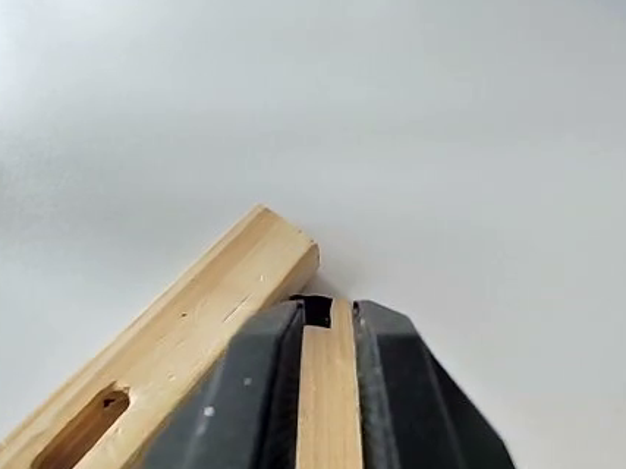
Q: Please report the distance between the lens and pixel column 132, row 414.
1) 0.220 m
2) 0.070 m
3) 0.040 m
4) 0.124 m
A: 4)
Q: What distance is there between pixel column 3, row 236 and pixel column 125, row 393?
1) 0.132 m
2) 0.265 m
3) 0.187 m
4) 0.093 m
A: 4)
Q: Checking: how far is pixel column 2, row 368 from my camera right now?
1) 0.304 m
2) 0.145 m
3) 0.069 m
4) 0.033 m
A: 2)
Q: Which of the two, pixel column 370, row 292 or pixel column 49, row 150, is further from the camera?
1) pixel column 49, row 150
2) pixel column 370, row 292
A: 1)
